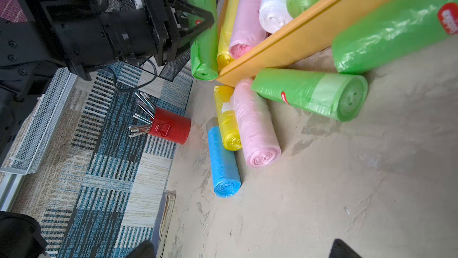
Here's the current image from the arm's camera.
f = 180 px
1. If the image were flipped only top to bottom, which side of the blue roll at pixel (225, 176) would the green roll at pixel (331, 95) be on, left or right?
right
2. As a diptych made by cutting this image in two, which panel shows the green roll at pixel (331, 95), right or left?
right
3. If a gradient fades the image to black at its top edge, which of the white roll at pixel (275, 16) or the green roll at pixel (331, 95) would be dimmed more?
the white roll
